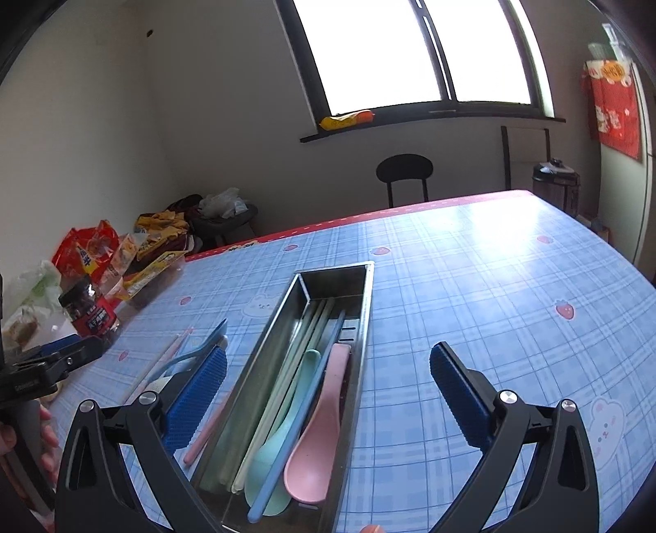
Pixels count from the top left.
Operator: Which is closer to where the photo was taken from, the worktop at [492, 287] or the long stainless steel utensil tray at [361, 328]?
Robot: The long stainless steel utensil tray
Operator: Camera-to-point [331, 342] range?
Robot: About 0.238 m
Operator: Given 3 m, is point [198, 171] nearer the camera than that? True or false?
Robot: True
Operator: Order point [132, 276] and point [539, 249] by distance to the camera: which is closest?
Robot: Point [539, 249]
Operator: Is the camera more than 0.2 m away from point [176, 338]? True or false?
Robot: True
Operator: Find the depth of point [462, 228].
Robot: About 0.364 m
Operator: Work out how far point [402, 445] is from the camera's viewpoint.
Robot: About 0.138 m
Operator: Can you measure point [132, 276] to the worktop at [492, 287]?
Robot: About 0.927 m
